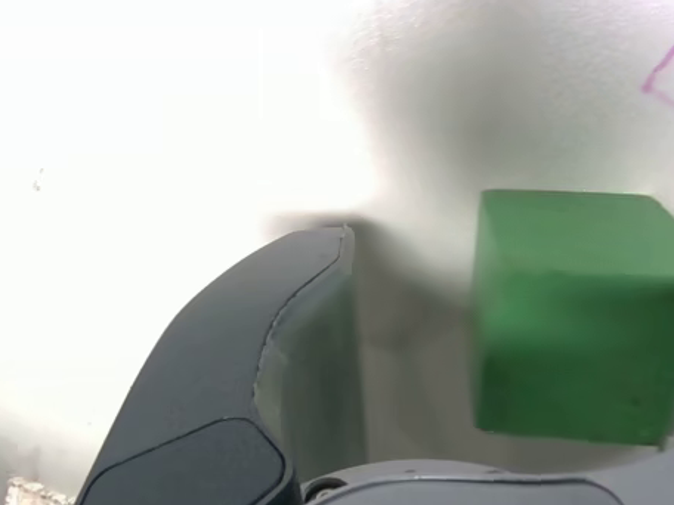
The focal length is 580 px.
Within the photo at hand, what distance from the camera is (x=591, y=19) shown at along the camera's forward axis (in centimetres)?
11.9

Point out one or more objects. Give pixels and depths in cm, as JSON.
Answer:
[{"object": "green cube", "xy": [597, 324], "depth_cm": 10.4}]

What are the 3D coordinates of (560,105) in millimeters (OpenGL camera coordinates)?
(49, 32, -128)

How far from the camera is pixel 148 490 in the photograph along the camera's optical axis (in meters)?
0.066

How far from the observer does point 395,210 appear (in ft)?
0.477

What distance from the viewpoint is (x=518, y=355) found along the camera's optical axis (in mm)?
110

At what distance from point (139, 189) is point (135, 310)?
0.130 ft

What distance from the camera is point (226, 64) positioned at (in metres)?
0.137

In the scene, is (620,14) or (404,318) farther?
(404,318)

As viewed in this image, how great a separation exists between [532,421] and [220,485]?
7.3 centimetres

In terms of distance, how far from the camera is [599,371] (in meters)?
0.108

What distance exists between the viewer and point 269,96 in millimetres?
138

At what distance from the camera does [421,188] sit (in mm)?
142

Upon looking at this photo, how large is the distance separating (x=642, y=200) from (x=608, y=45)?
35 mm

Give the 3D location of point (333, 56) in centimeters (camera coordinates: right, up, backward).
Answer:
(-0.1, 4.4, -13.2)

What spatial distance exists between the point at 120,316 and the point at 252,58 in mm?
89

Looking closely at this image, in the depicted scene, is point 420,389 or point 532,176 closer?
point 532,176

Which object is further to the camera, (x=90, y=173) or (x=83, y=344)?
(x=83, y=344)
